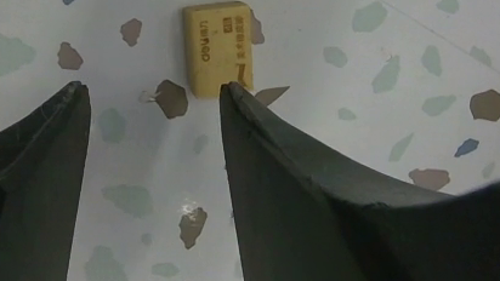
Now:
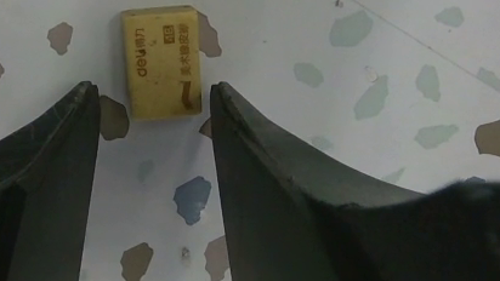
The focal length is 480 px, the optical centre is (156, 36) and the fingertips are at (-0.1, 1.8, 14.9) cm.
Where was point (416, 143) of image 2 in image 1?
[423, 112]
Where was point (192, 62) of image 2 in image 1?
[246, 48]
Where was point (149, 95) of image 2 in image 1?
[211, 77]
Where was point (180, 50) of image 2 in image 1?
[236, 38]
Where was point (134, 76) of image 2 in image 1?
[198, 61]
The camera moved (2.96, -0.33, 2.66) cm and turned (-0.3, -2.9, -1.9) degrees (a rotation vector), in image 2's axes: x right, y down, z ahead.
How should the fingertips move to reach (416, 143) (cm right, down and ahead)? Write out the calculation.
Same point in image 1: (423, 112)
Lens distortion: small
Without the rotation = (423, 112) rotated by (0.3, 2.9, 1.9) degrees = (453, 121)
Disparity in x = 453 − 416 = 37 px
Pixels from centre = 453 − 156 = 297 px
Depth = (focal length × move right − pixels from centre × move ahead) / disparity = (480 × 2.96 − 297 × 2.66) / 37 = (1420.8 − 790.02) / 37 = 630.78 / 37 = 17.0 cm
Right of the camera ≈ 9.4 cm
Down from the camera ≈ 3.9 cm
Offset = (right, down, depth) − fingertips = (9.4, 3.9, 17.0) − (-0.1, 1.8, 14.9) = (9.5, 2.1, 2.1) cm
If I closed now, would that point be between the fingertips? no
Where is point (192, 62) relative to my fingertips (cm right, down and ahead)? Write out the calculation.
Same point in image 1: (246, 48)
Lens distortion: small
Without the rotation = (246, 48) rotated by (0.3, 2.9, 1.9) degrees = (271, 49)
Disparity in x = 271 − 192 = 79 px
Pixels from centre = 271 − 156 = 115 px
Depth = (focal length × move right − pixels from centre × move ahead) / disparity = (480 × 2.96 − 115 × 2.66) / 79 = (1420.8 − 305.9) / 79 = 1114.9 / 79 = 14.1 cm
Right of the camera = (x − centre x) × depth / focal length = (192 − 156) × 14.1 / 480 = 1.1 cm
Down from the camera = (y − centre y) × depth / focal length = (62 − 36) × 14.1 / 480 = 0.8 cm
Offset = (right, down, depth) − fingertips = (1.1, 0.8, 14.1) − (-0.1, 1.8, 14.9) = (1.2, -1.0, -0.8) cm
If I closed now, would that point be between the fingertips? maybe
